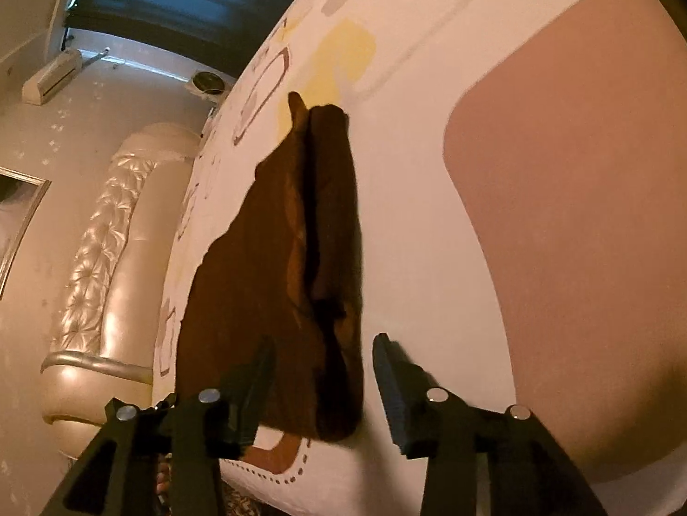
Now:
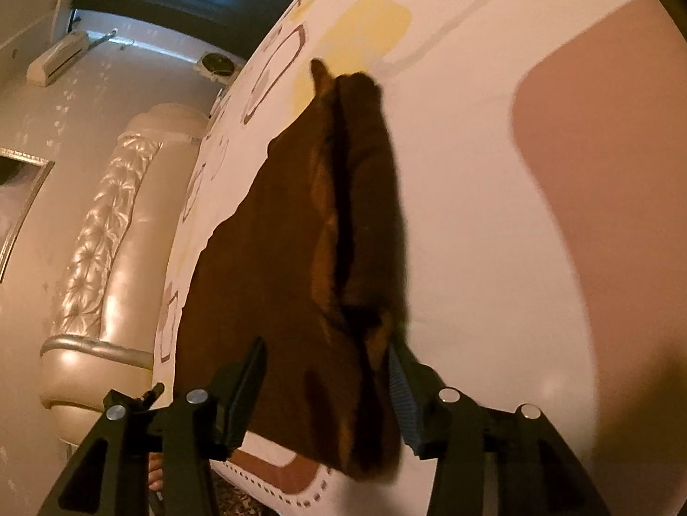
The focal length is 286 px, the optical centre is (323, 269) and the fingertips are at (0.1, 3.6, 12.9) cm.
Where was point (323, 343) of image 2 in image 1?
[296, 332]
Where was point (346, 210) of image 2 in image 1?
[312, 225]
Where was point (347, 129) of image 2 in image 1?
[316, 157]
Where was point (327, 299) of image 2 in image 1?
[298, 296]
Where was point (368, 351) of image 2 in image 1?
[337, 337]
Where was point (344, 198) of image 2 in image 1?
[311, 216]
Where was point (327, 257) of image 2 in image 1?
[298, 263]
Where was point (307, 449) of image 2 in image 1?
[290, 425]
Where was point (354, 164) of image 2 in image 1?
[321, 186]
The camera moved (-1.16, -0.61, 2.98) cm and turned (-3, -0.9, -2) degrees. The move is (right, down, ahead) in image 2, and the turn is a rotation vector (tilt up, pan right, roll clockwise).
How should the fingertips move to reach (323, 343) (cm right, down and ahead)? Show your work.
Same point in image 1: (296, 332)
Lens distortion: small
With the camera's turn undone = (296, 332) rotated by (3, 0.9, 2) degrees = (299, 316)
Disparity in y = 316 - 343 = -27 px
Pixels from centre = 316 - 269 = 47 px
Depth = (focal length * move down - pixels from centre * move ahead) / disparity = (286 * (-0.61) - 47 * 2.98) / (-27) = (-174.46 - 140.06) / (-27) = -314.52 / (-27) = 11.6 cm
Right of the camera = (x - centre x) * depth / focal length = (323 - 323) * 11.6 / 286 = 0.0 cm
Down from the camera = (y - centre y) * depth / focal length = (343 - 269) * 11.6 / 286 = 3.0 cm
From the fingertips = (right, down, depth) - fingertips = (0.0, 3.0, 11.6) - (0.1, 3.6, 12.9) = (-0.1, -0.6, -1.3) cm
Between the fingers? yes
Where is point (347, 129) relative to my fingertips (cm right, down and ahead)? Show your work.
Same point in image 1: (316, 157)
Lens distortion: too large to triangulate
Estimated depth: about 15.2 cm
Right of the camera: about 1.4 cm
Down from the camera: about -8.1 cm
From the fingertips = (right, down, depth) - fingertips = (1.4, -8.1, 15.2) - (0.1, 3.6, 12.9) = (1.3, -11.7, 2.3) cm
Between the fingers? no
